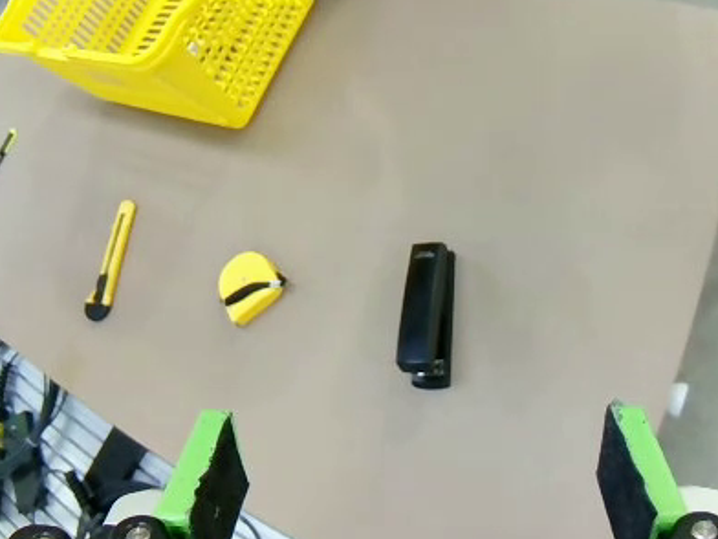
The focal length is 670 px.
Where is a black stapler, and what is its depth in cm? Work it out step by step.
Location: (427, 305)
Edges: (422, 387), (429, 243)
Size in pixels = sqrt((429 - 422)^2 + (387 - 243)^2) = 144 px
Actual size ≈ 12.0 cm
Depth = focal length * actual size / size in pixels = 670 * 12.0 / 144 = 55.8 cm
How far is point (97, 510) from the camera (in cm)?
73.0
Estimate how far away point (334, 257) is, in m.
0.62
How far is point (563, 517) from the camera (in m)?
0.47
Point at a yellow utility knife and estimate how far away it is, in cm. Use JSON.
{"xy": [97, 305], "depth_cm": 68.3}
